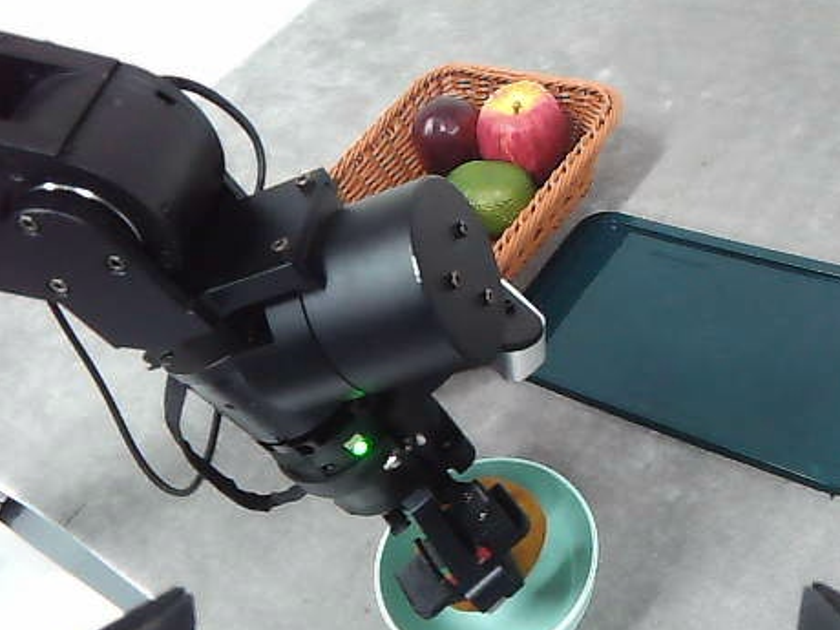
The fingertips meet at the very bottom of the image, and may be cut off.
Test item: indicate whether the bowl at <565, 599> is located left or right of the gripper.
right

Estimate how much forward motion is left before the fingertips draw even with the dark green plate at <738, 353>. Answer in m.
0.404

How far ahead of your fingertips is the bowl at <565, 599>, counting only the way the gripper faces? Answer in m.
0.264

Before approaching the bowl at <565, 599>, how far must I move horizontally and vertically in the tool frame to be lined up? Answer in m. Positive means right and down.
0.036, 0.176

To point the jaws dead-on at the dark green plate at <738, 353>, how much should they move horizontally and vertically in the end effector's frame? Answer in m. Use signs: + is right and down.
0.155, 0.083

